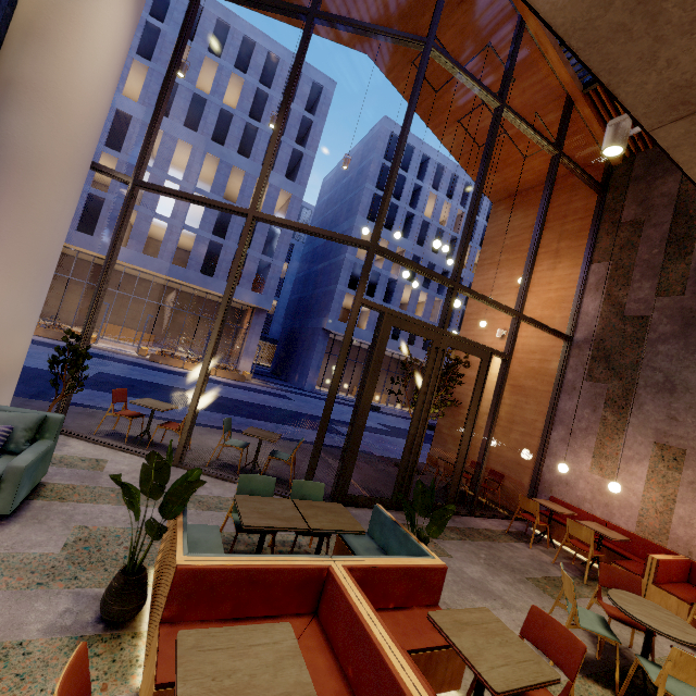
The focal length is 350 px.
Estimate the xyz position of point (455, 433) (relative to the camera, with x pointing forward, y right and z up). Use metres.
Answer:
(11.29, 3.47, -2.77)

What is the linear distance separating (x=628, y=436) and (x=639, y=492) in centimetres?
107

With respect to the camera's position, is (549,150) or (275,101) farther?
(275,101)

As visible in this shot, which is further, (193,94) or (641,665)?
(193,94)

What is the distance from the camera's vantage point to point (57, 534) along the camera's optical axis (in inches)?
137

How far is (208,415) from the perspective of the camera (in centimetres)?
1194

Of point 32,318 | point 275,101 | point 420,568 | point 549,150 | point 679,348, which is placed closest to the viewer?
point 420,568

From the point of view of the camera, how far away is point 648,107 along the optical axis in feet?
7.76

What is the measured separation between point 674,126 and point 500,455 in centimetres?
871

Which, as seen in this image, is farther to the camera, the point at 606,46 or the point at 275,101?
the point at 275,101

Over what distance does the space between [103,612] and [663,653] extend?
6.29m

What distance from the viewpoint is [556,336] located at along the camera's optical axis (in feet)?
28.4

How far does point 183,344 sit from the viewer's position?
111 feet

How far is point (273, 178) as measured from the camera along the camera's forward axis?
1136 inches

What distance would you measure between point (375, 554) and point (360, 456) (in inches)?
258

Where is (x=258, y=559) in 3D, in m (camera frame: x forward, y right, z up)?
(2.61, -0.67, -1.59)

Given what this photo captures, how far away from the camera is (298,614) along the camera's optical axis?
2.66 meters

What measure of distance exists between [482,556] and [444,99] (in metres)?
11.6

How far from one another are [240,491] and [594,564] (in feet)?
23.1

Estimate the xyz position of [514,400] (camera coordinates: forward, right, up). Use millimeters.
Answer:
(9711, 4658, -1472)

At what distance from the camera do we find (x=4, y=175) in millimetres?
4332

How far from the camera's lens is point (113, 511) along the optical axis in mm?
4125

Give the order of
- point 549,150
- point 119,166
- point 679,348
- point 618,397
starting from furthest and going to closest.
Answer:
point 119,166 > point 549,150 > point 618,397 > point 679,348
